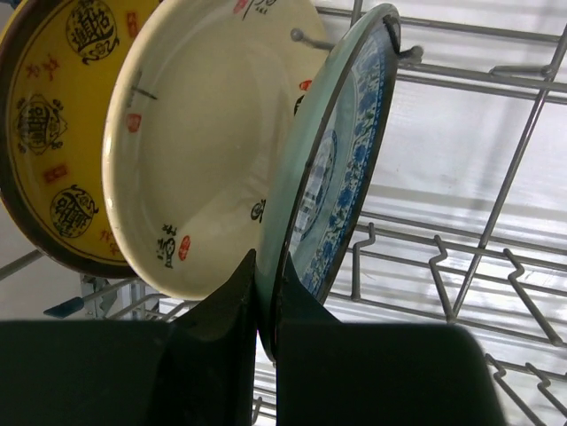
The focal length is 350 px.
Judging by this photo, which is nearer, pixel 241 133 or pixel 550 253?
pixel 241 133

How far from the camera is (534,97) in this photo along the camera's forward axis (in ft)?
0.70

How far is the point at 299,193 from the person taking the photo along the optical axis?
97 millimetres

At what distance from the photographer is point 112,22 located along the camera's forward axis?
141 mm

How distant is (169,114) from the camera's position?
13.4 centimetres

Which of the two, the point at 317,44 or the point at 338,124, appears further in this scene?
the point at 317,44

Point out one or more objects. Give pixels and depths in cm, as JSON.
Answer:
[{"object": "brown-yellow plate", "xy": [53, 133], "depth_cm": 13.7}, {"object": "cream plate", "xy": [204, 142], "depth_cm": 15.6}, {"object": "blue-green patterned plate", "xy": [341, 160], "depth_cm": 19.0}]

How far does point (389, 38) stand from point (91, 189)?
0.15m

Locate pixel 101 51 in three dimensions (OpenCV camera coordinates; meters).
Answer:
(-0.075, -0.068, 0.142)

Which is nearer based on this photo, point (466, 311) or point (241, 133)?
point (241, 133)

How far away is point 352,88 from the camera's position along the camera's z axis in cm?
16.2

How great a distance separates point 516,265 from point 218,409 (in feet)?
0.87

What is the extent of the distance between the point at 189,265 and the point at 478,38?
211 mm

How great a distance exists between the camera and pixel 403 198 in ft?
0.81

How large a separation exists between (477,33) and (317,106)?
16.9 cm

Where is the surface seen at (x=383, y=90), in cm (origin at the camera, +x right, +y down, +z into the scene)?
(5.3, -6.6, 18.4)

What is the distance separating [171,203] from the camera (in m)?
0.15

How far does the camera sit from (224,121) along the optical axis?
0.533ft
